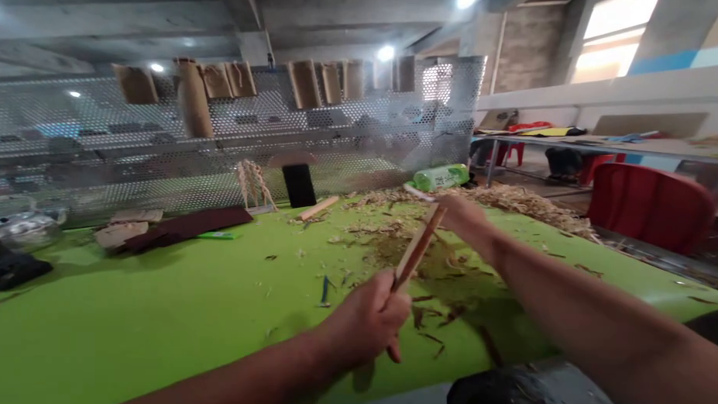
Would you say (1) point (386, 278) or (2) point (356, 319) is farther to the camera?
(1) point (386, 278)

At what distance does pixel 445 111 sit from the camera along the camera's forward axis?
790mm

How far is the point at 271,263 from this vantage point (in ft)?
1.55

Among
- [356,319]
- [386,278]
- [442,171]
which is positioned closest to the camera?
[356,319]

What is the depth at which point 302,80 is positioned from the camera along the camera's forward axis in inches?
23.73

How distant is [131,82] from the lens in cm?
47.8

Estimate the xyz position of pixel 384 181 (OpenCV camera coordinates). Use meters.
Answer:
(0.092, -0.101, 0.934)

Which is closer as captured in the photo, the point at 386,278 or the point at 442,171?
the point at 386,278

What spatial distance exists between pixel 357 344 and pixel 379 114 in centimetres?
577.4

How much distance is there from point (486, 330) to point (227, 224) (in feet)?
2.00

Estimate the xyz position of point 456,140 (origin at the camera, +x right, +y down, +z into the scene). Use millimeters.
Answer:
(320, -274, 845)

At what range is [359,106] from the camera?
6.42 metres

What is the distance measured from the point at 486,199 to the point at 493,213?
0.09 metres

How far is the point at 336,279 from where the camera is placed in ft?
1.36

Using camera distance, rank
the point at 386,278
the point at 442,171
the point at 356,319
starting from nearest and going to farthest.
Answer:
the point at 356,319, the point at 386,278, the point at 442,171

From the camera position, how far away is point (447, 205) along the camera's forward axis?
0.47m

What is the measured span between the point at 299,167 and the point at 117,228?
53.3 cm

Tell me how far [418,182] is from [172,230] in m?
0.74

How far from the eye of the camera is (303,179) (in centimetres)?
72.8

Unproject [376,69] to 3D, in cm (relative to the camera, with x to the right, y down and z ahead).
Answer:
(47.2, -470.3, 645.1)

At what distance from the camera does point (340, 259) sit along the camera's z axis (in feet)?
1.55

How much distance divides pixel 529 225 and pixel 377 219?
0.33 meters
